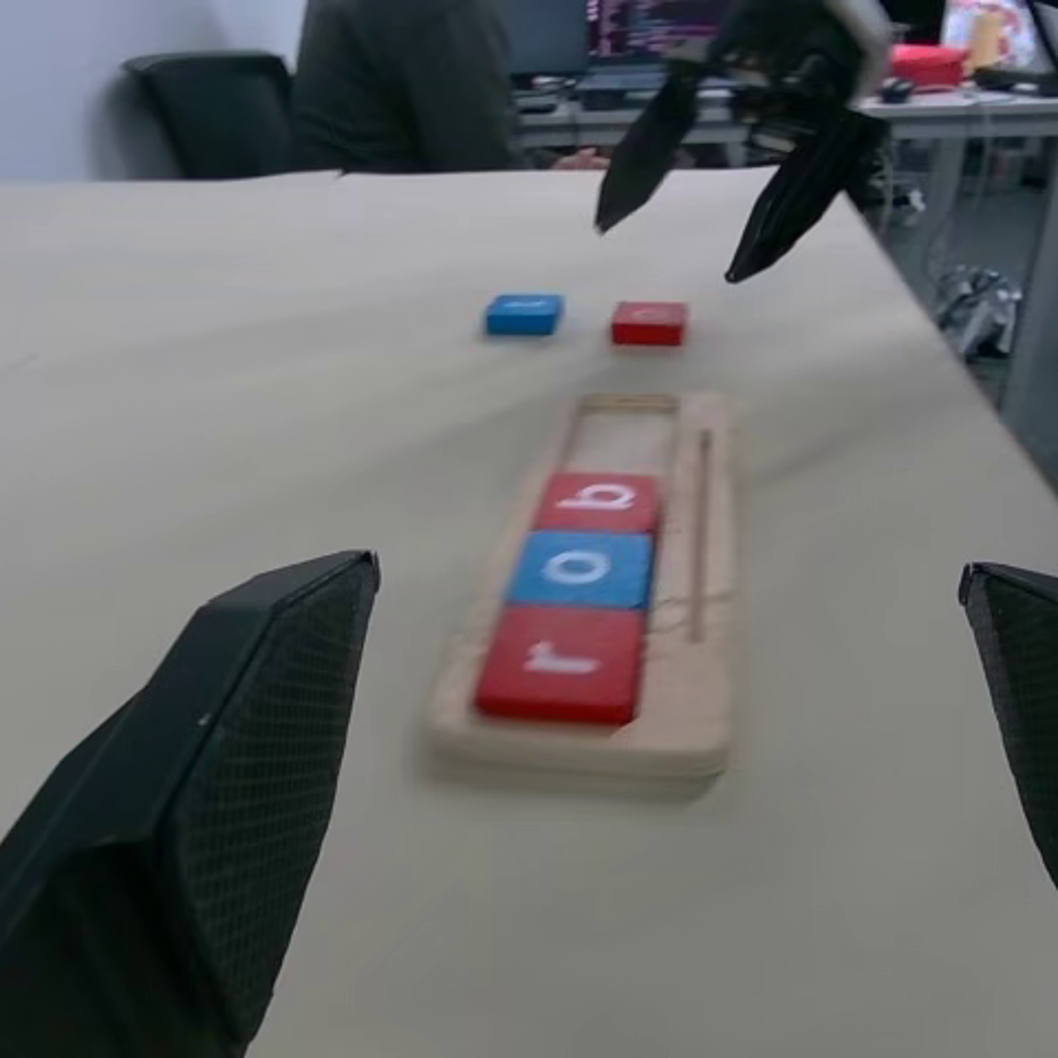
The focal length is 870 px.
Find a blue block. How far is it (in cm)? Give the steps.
Pixel: (563, 567)
Endpoints: (518, 566), (650, 572)
Size in pixels = √((650 − 518)² + (572 − 566)²) = 132 px
Real size ≈ 3.0 cm
Distance = focal length × real size / size in pixels = 870 × 3.0 / 132 = 19.8 cm
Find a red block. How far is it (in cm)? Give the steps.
Pixel: (563, 662)
Endpoints: (485, 660), (639, 670)
Size in pixels = √((639 − 485)² + (670 − 660)²) = 154 px
Real size ≈ 3.0 cm
Distance = focal length × real size / size in pixels = 870 × 3.0 / 154 = 16.9 cm
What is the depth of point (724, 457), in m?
0.254
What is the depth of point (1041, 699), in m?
0.085
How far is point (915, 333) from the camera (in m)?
0.356
